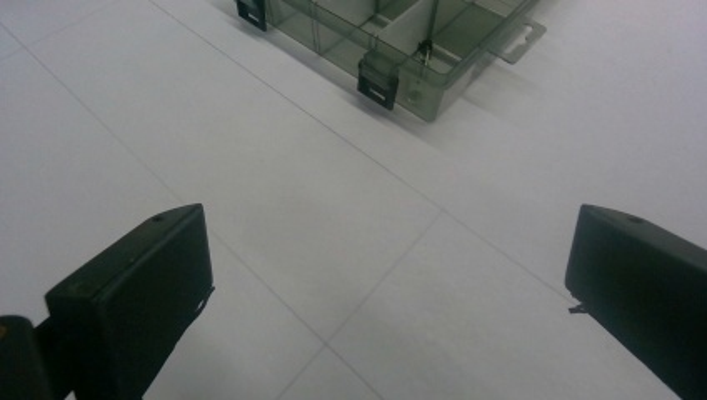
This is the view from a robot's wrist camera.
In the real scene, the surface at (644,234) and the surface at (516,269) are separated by five inches, point to point.
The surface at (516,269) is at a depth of seven inches.
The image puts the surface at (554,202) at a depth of eight inches.
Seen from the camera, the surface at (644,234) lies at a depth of three inches.
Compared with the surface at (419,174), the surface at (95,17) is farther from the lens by three inches.
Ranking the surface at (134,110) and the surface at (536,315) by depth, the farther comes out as the surface at (134,110).
